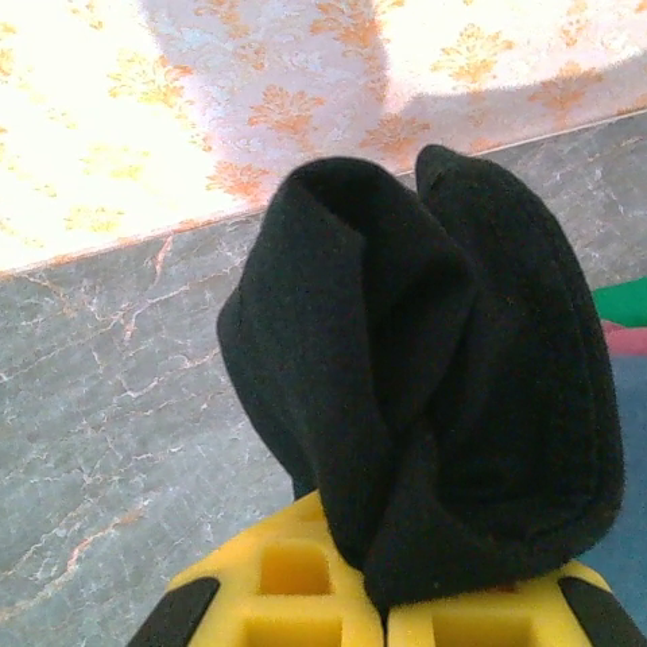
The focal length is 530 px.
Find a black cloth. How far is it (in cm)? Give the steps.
Location: (414, 351)
Edge pixels: (366, 162), (473, 589)
Apparent size = sqrt((473 - 366)**2 + (589 - 162)**2) = 440 px
Actual size ~ 5.5 cm
Depth = focal length * actual size / apparent size = 530 * 5.5 / 440 = 6.6 cm
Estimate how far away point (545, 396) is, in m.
0.072
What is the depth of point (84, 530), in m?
0.442
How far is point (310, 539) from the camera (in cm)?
7.2
